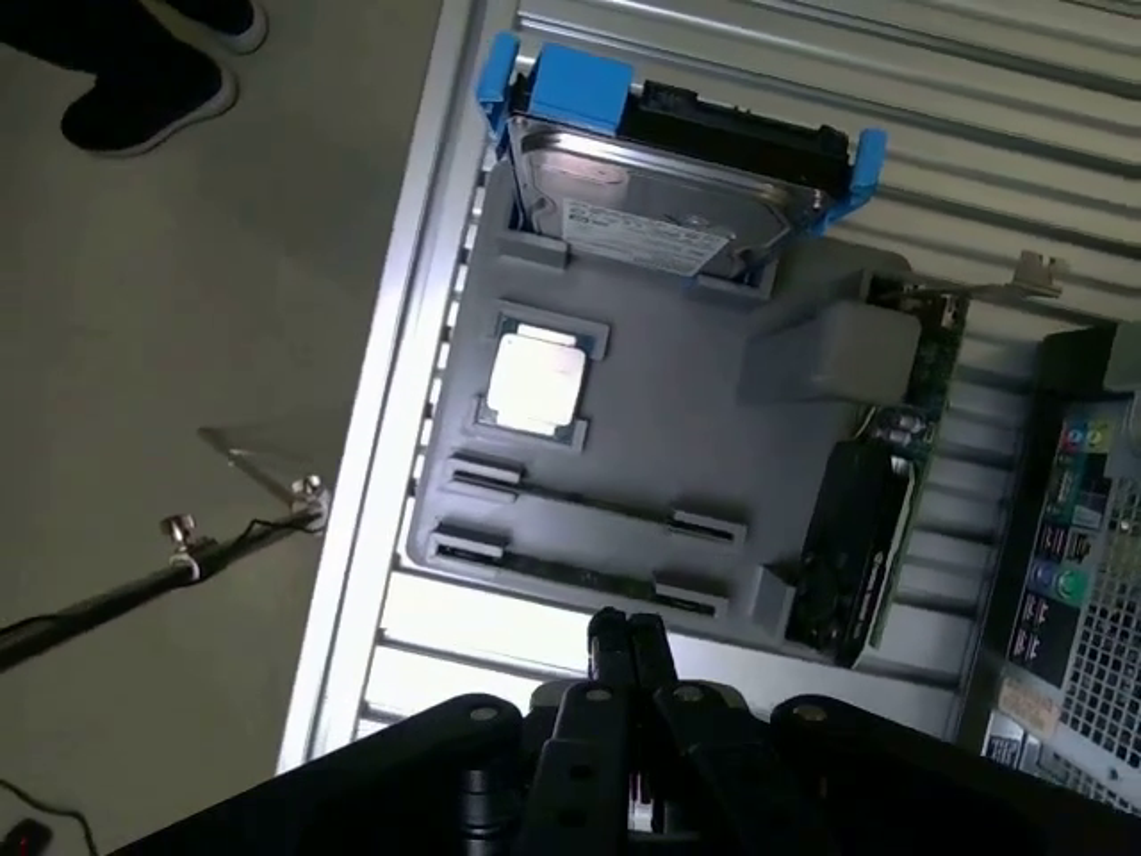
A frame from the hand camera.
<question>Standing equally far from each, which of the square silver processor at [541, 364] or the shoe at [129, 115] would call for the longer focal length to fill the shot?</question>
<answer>the square silver processor</answer>
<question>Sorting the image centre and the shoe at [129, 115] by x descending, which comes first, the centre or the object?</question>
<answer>the centre</answer>
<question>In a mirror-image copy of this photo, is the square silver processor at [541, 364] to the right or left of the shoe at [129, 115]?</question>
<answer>left</answer>
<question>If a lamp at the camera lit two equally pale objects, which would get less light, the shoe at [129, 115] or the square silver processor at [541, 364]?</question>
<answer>the shoe</answer>
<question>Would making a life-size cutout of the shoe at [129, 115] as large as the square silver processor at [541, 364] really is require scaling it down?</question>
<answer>yes</answer>
